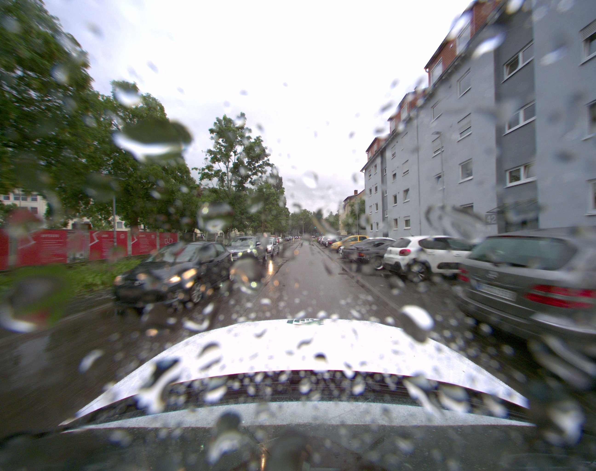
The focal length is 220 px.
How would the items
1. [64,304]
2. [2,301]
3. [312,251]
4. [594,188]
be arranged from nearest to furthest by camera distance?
[2,301] < [64,304] < [594,188] < [312,251]

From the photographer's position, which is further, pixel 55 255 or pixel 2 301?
pixel 55 255

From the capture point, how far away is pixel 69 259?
988 cm

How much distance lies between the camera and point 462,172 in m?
14.6

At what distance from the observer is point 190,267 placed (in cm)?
493

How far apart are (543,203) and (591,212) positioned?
1.64 meters

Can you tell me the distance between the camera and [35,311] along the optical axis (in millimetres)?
4944

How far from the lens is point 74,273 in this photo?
286 inches

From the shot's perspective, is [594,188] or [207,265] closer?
[207,265]

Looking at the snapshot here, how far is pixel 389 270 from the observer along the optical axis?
8.55 metres

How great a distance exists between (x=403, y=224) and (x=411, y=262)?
17856mm

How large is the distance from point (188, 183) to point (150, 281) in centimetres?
1273

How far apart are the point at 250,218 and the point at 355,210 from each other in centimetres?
2057

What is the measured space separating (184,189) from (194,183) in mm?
1340

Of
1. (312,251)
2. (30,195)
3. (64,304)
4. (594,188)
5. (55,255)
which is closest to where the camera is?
(64,304)

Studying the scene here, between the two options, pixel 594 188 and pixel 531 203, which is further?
pixel 531 203

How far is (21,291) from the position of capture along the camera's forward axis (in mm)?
5296

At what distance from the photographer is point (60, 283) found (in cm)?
619

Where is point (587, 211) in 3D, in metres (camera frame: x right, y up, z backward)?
(10.42, 0.83, -8.14)

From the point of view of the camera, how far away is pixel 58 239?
946cm

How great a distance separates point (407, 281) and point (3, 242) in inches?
539

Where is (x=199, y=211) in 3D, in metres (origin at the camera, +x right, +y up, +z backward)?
(-8.79, 1.92, -19.01)

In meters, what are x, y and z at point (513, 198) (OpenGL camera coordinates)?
(10.72, 1.80, -11.30)
